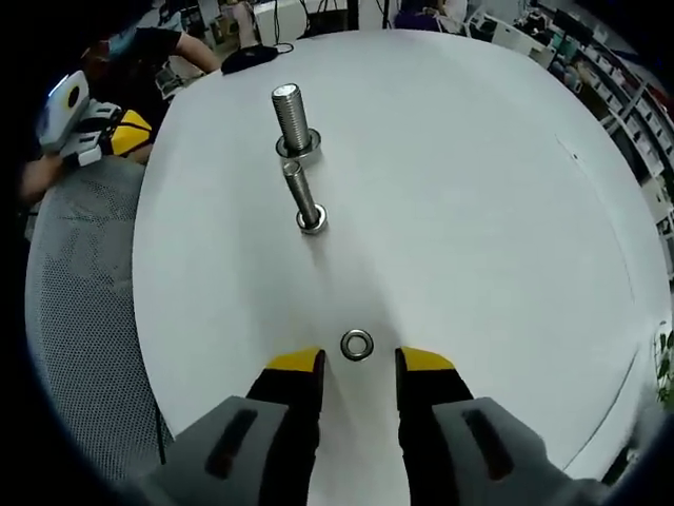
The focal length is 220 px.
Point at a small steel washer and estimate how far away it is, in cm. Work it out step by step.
Position in the image: (356, 345)
Opposite edges: (340, 345), (373, 345)
Span in pixels = 373 - 340 = 33 px
Actual span ~ 1.9 cm
Distance = focal length * actual span / span in pixels = 220 * 1.9 / 33 = 12.7 cm
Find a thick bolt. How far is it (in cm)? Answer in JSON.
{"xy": [292, 120], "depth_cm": 12.6}
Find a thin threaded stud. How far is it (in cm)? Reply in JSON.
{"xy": [302, 195], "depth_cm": 10.6}
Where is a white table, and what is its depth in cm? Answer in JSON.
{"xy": [475, 211], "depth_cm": 14.4}
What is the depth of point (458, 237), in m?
0.14
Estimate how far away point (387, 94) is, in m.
0.20
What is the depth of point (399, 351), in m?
0.11
